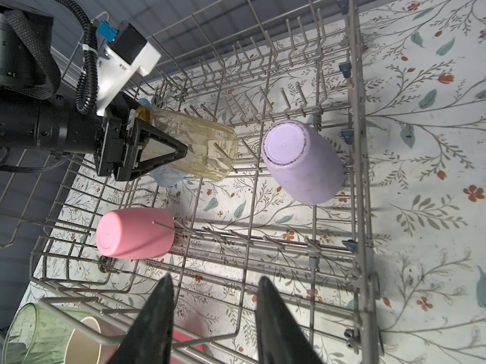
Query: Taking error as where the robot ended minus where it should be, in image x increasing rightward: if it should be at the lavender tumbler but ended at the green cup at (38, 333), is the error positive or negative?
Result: negative
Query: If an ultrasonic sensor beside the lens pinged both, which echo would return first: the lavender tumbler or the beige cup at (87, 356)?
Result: the lavender tumbler
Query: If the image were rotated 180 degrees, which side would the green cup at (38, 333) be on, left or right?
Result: right
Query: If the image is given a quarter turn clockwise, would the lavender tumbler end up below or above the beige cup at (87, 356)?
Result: below
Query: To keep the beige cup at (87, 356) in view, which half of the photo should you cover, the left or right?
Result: right
